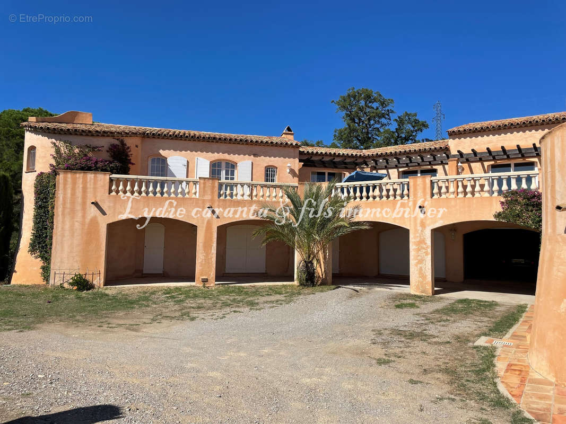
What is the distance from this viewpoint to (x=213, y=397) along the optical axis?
189 inches

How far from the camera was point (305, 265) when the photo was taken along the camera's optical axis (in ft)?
47.0

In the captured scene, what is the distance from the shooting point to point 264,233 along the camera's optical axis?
679 inches

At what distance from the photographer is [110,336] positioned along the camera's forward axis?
7.82m

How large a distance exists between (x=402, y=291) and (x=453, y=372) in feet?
25.9

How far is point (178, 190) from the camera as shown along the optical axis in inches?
572

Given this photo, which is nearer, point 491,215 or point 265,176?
point 491,215

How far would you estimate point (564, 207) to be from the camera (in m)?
5.51

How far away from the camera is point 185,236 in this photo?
17.3 m

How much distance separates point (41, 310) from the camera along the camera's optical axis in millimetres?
10406

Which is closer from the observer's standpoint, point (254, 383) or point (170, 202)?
point (254, 383)

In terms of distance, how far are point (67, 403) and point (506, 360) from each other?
6.37 metres

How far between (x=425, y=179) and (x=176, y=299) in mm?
9255

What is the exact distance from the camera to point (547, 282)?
5.77 m

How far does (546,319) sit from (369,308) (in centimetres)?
553

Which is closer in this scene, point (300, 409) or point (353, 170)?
point (300, 409)

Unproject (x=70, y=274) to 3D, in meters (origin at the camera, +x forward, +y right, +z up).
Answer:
(13.88, -7.75, -2.29)

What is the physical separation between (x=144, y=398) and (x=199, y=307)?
6.59 m

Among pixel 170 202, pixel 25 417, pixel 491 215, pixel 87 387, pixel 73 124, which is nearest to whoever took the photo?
pixel 25 417

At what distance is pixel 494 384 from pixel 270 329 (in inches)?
187

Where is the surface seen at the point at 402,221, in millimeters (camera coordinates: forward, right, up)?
(13484, 4246, -348)

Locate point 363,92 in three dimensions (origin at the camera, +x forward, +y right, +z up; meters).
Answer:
(37.19, 7.82, 11.68)

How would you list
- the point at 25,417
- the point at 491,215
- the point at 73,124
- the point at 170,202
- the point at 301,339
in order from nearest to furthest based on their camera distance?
the point at 25,417 → the point at 301,339 → the point at 491,215 → the point at 170,202 → the point at 73,124
